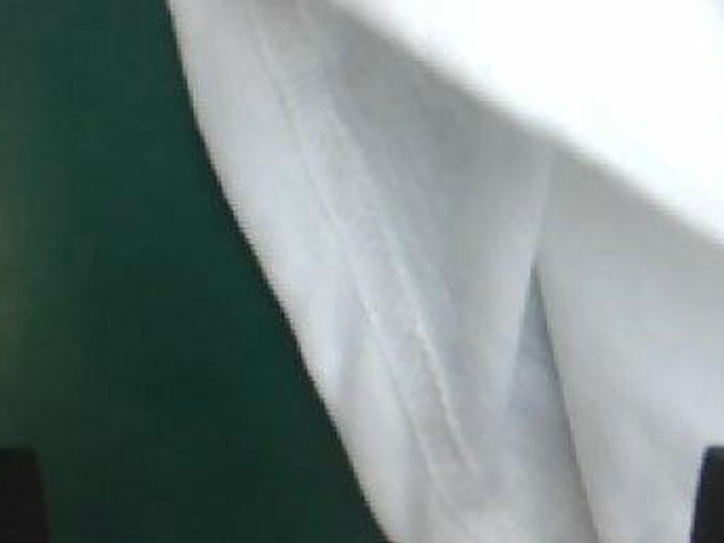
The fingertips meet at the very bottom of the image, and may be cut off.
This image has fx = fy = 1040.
Q: Which direction along each gripper axis, and how far, to get the fingertips on the white cloth at (621, 114)? Answer in a sentence.
A: The move that takes the tool tip to the white cloth at (621, 114), in its own frame, is 3.2 centimetres right, 4.0 centimetres up and 3.2 centimetres forward.
